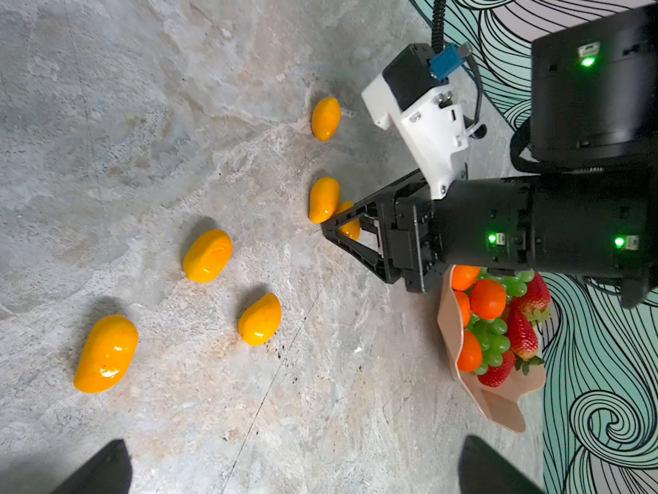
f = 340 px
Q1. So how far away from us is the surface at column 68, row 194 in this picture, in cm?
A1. ~17.9cm.

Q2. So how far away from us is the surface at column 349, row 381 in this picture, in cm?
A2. ~32.3cm.

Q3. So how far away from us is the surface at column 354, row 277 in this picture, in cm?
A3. ~34.2cm.

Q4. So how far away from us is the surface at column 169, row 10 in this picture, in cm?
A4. ~23.2cm.

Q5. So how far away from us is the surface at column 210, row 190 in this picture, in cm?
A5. ~24.1cm.

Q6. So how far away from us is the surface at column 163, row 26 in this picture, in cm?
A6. ~22.7cm.

